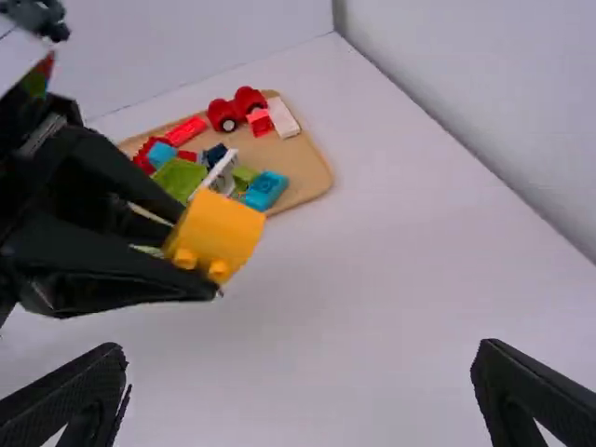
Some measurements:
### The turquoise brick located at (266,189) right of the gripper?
no

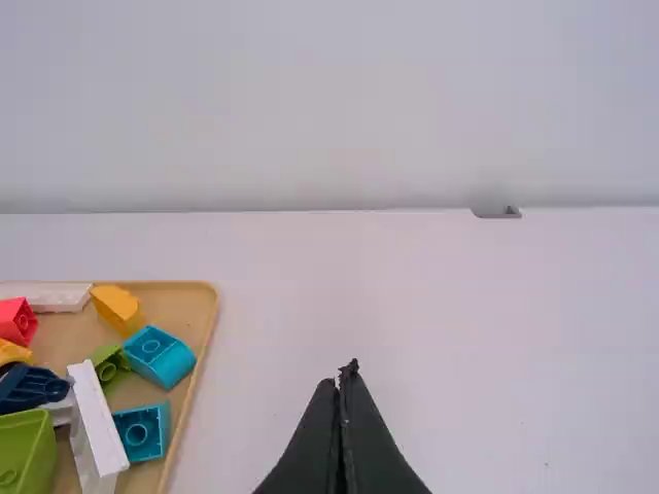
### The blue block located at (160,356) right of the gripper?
no

